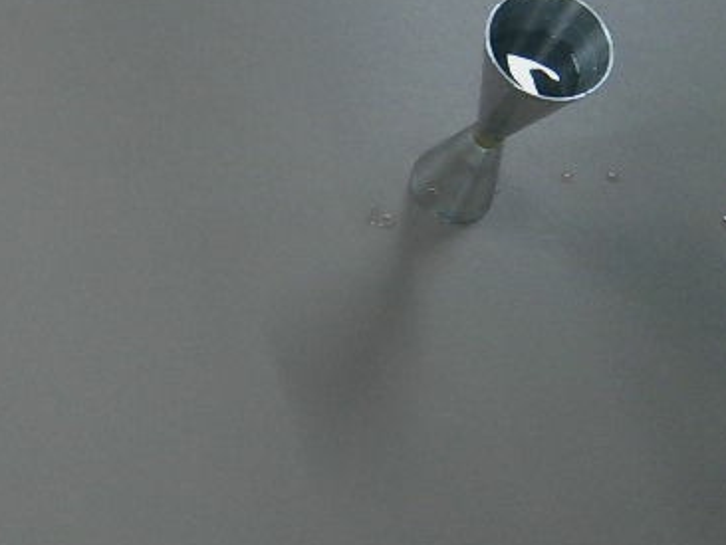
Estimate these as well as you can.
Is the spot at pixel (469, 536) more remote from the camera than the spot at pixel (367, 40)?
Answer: No.
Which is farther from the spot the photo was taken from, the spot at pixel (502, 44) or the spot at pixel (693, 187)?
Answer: The spot at pixel (693, 187).
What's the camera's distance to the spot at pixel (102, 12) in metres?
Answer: 0.445 m.
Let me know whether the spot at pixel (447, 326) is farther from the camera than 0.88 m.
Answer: No.
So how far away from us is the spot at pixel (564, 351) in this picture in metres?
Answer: 0.423 m.
